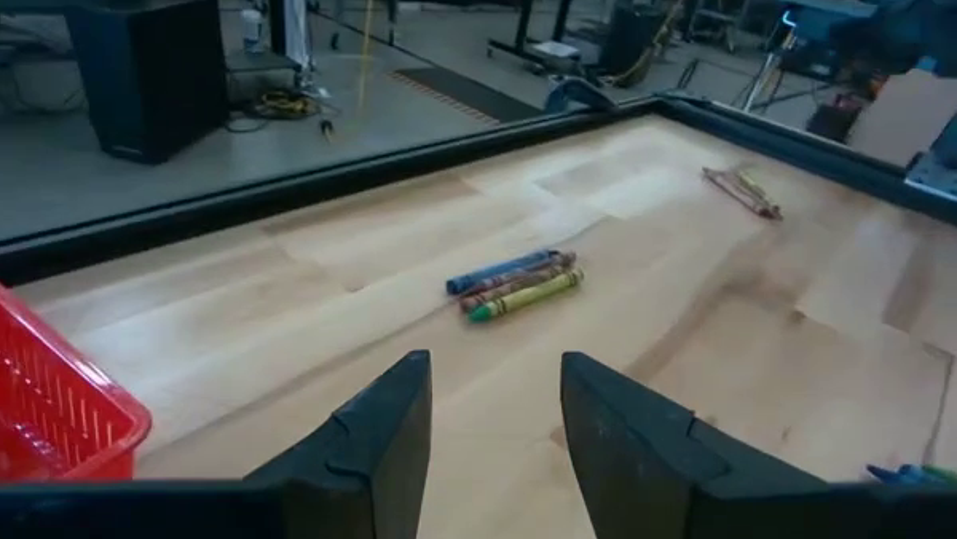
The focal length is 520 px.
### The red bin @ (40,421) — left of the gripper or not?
Yes

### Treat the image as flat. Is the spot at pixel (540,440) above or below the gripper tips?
Below

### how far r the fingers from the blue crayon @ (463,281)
19.7 cm

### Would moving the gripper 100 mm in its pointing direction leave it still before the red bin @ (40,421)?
No

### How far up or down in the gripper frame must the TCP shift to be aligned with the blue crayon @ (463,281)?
4.7 cm down

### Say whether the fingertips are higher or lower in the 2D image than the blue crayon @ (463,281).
Lower

